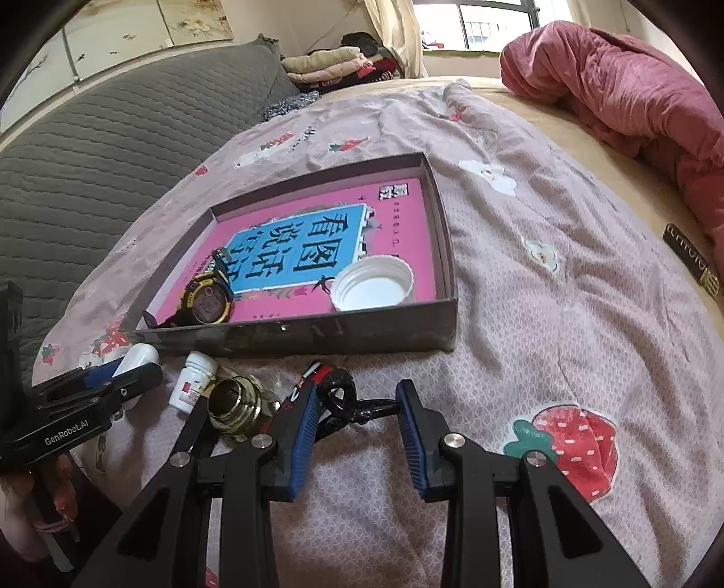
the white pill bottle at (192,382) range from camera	7 in
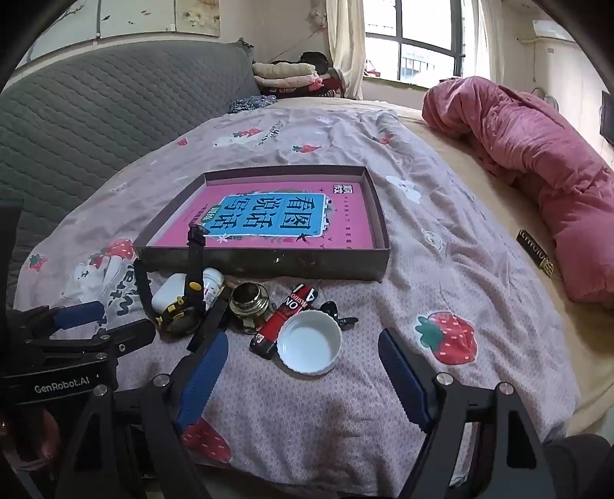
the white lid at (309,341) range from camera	7 in
